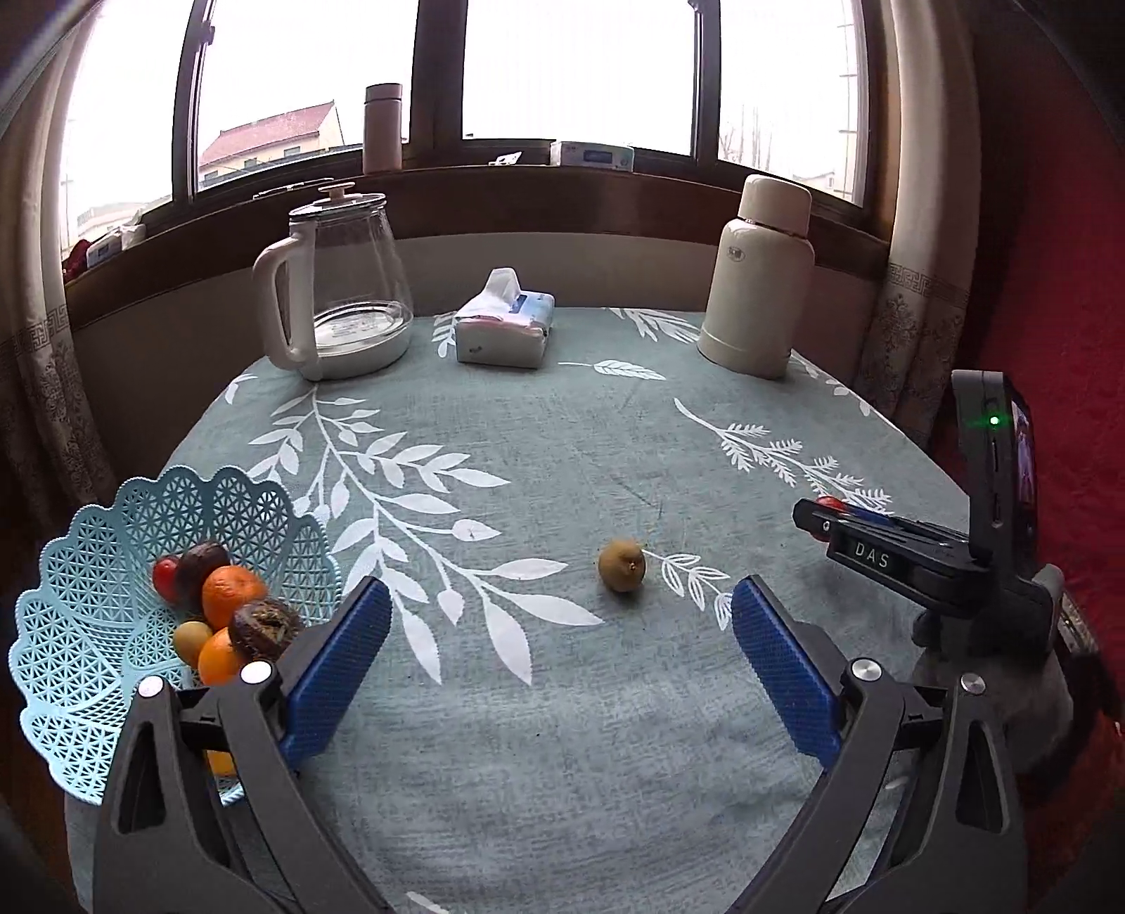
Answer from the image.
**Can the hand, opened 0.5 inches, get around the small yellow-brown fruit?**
no

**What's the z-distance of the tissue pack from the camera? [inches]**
approximately 16.7 inches

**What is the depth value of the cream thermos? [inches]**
approximately 16.8 inches

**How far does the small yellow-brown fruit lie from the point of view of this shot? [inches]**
approximately 8.8 inches

